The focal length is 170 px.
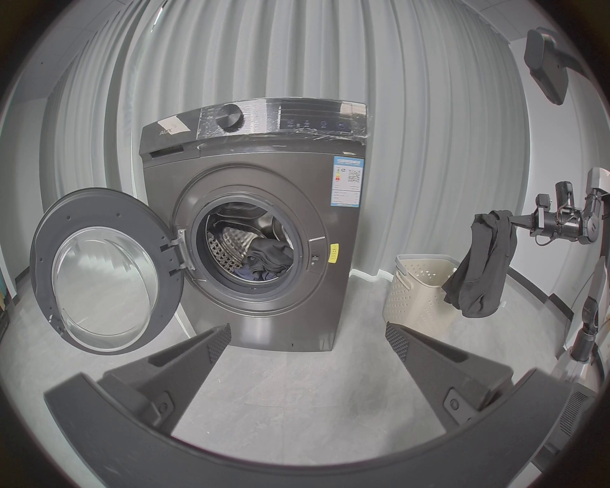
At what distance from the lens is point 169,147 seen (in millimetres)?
306

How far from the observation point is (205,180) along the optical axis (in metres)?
0.354

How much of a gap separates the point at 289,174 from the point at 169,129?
1.093 ft

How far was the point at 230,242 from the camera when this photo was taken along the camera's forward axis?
2.393 ft

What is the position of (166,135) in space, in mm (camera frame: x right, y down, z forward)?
(-340, -267, 286)

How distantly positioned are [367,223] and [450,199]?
2.226 ft

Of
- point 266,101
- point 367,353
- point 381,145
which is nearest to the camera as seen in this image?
point 266,101

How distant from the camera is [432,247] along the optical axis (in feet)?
3.614

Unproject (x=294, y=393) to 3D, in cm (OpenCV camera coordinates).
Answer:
(-3.4, 53.3, 45.6)

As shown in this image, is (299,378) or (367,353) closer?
(299,378)

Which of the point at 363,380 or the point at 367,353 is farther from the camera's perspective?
the point at 367,353

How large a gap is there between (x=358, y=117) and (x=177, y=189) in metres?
0.464

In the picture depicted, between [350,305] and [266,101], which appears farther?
[350,305]

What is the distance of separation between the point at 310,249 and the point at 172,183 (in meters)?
0.404

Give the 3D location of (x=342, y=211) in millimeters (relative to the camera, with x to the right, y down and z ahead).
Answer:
(88, -74, 375)

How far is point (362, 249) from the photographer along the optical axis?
111.4cm

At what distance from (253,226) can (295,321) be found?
0.429 m

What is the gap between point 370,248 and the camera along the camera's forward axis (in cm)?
108.1

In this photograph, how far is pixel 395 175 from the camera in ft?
2.763

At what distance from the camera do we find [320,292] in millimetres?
470

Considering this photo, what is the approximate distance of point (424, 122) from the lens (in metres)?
0.701

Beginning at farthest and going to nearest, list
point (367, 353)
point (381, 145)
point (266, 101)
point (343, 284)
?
point (381, 145) → point (367, 353) → point (343, 284) → point (266, 101)

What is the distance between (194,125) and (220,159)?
110mm
